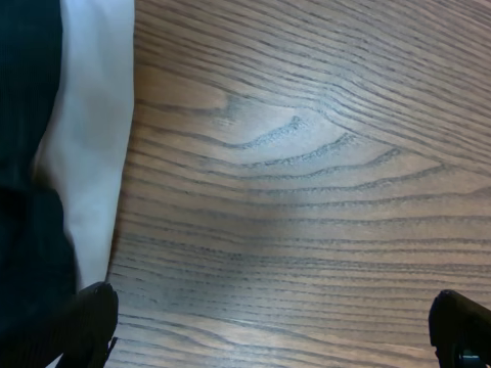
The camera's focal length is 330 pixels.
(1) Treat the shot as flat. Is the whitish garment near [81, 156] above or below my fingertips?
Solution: above
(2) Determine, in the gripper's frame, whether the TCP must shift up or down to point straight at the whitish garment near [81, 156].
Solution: up
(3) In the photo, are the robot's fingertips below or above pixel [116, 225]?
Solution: below
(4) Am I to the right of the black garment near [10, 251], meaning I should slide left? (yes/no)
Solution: yes
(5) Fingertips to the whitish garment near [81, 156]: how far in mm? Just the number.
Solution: 103
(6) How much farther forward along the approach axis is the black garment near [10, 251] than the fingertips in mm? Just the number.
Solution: 36
